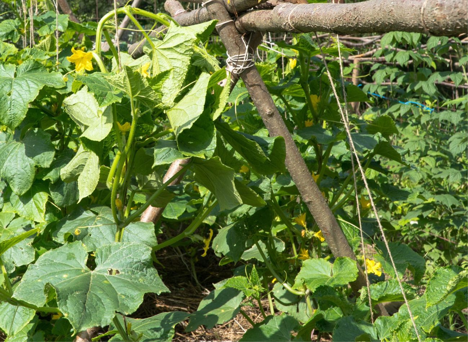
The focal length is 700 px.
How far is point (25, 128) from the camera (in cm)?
147.1
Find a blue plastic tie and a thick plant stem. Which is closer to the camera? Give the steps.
Blue plastic tie: at (401, 102), depth ≈ 335.9 cm
Thick plant stem: at (188, 229), depth ≈ 137.0 cm
Compare the depths: 137.0 < 335.9
Closer to the camera: thick plant stem
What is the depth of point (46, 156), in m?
1.445
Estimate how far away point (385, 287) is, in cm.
134.9
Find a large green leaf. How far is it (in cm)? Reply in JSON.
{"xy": [93, 285], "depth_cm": 109.7}
